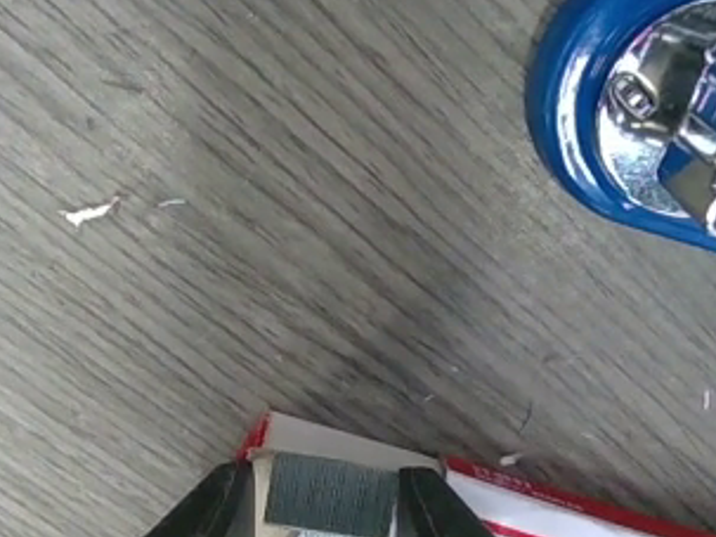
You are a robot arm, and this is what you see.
**Question:** does the camera sit more than 20 cm from the spot at pixel <187, 270>
**Answer:** No.

**Question:** How far into the scene is the spot at pixel <8, 426>, counting from the camera in cm?
**Answer:** 15.1 cm.

**Question:** Which of these two is further from the camera: the spot at pixel <119, 483>, the spot at pixel <315, 53>?
**Answer:** The spot at pixel <119, 483>.

**Question:** Need the closer of the spot at pixel <320, 422> and the spot at pixel <24, 15> to the camera.
**Answer:** The spot at pixel <24, 15>.

**Question:** What depth would a depth sensor at the camera report for the spot at pixel <561, 39> in cm?
**Answer:** 12.3 cm.

**Question:** Kindly provide the distance between the spot at pixel <187, 270> and the spot at pixel <315, 53>. In cm, please.
**Answer:** 3.7 cm.

